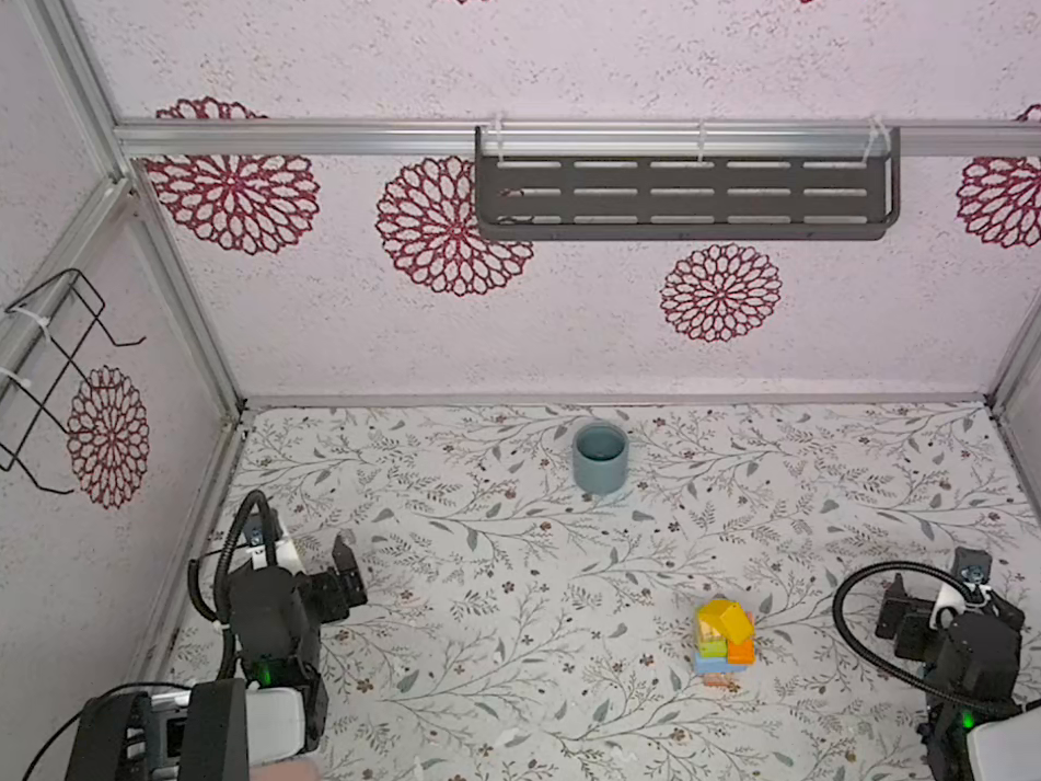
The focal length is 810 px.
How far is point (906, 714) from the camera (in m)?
0.92
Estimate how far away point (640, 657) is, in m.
0.97
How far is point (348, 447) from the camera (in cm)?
118.5
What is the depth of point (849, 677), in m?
0.96
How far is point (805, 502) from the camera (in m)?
1.12
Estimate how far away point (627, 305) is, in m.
1.16
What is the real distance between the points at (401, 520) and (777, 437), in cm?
55.4
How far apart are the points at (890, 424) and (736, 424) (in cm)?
23.1
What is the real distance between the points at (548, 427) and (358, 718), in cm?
49.8
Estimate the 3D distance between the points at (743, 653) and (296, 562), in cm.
48.5
